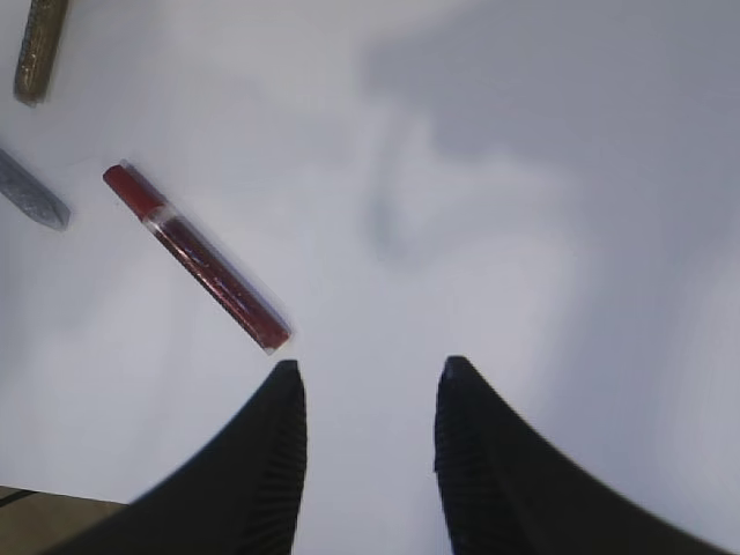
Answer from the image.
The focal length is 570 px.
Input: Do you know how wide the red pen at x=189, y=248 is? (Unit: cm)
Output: ~1.7 cm
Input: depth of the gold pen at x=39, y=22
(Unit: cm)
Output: ~30.0 cm
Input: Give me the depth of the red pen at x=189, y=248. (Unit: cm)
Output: ~29.8 cm
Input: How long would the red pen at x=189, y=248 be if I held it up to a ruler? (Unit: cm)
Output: ~13.0 cm
